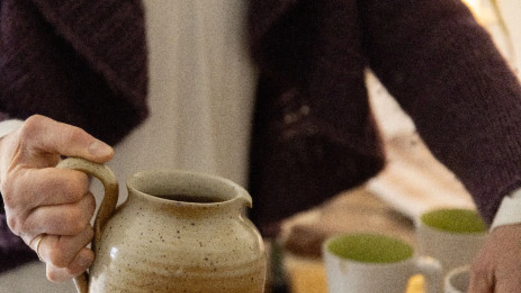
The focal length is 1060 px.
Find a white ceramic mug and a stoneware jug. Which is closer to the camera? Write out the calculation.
White ceramic mug: pixel (373, 281), depth ≈ 96.7 cm
Stoneware jug: pixel (173, 271), depth ≈ 67.3 cm
Comparison: 67.3 < 96.7
Closer: stoneware jug
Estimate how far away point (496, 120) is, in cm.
88.5
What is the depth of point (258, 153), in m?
1.067
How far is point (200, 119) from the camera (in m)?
0.956
